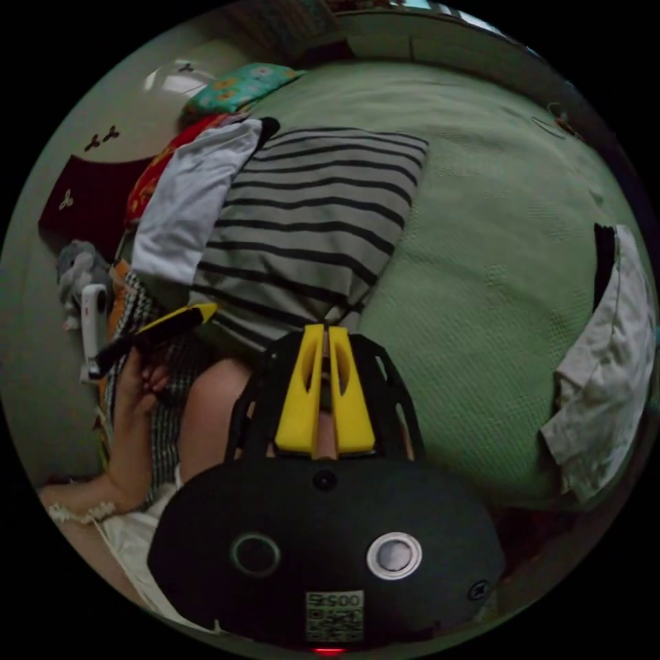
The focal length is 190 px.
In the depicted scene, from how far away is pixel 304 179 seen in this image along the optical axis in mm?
254

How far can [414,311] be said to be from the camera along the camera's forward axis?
196 mm

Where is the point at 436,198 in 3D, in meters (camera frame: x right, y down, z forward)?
(0.140, -0.182, 0.199)

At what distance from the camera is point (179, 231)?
30.0cm

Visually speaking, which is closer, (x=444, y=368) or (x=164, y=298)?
(x=444, y=368)

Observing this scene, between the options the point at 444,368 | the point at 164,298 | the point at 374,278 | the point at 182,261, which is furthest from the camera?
the point at 164,298

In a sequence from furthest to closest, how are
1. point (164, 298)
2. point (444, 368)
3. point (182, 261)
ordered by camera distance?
point (164, 298) > point (182, 261) > point (444, 368)

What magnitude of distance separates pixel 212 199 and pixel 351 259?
33.5 cm

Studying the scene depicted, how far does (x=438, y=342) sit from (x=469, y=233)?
0.141 meters

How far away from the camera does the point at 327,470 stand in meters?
0.047

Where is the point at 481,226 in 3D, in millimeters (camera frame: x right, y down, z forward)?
(184, -132, 172)

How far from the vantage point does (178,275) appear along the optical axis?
0.323 meters

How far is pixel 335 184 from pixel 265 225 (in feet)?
0.413

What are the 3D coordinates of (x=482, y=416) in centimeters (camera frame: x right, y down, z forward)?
(16.2, 8.9, 15.7)

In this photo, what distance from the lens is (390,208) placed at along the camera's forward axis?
21.6 cm

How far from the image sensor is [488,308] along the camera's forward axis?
16.4 cm

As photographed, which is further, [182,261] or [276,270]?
[182,261]

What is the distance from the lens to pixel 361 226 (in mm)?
216

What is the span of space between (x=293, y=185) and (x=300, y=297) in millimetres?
201

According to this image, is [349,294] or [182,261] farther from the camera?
[182,261]

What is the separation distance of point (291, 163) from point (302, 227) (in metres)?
0.168

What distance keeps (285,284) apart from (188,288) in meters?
0.290

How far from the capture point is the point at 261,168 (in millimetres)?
285
